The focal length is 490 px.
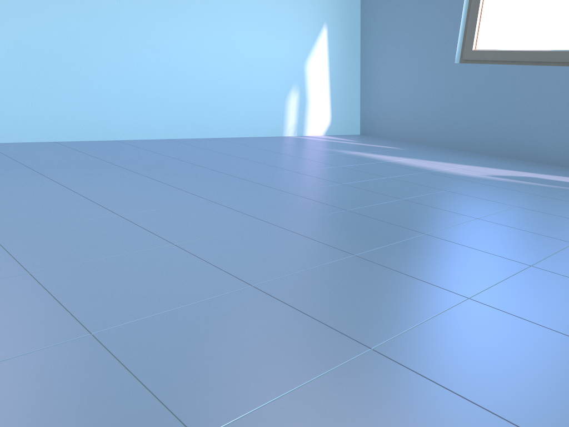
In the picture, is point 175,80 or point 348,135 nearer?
point 175,80

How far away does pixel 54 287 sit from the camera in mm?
1091

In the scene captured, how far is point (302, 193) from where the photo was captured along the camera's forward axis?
7.17 feet

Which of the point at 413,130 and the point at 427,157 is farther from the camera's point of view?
the point at 413,130

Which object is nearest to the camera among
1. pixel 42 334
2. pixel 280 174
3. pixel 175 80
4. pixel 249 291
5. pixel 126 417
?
pixel 126 417

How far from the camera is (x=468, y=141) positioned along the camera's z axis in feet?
13.6

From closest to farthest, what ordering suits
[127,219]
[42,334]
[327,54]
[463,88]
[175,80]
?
[42,334] → [127,219] → [175,80] → [463,88] → [327,54]

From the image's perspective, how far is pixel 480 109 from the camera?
4042 mm

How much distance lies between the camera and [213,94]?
3768mm

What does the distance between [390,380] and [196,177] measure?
1.70m

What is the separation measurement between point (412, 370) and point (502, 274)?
0.63 m

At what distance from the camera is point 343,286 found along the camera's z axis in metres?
1.21

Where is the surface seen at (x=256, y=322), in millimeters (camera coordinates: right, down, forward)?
(-57, 222, 1000)

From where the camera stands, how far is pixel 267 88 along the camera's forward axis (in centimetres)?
408

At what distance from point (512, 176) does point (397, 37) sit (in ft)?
6.72

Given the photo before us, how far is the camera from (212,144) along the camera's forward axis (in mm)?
3485

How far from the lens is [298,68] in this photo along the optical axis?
428 centimetres

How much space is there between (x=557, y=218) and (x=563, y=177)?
4.35 feet

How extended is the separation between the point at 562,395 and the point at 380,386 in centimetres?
31

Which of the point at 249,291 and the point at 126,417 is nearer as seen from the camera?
the point at 126,417

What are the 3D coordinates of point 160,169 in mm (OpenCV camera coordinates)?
(-624, -223, 2487)

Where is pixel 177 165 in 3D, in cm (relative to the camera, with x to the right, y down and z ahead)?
(-57, -26, 262)

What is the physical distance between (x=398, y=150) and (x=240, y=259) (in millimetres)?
2813
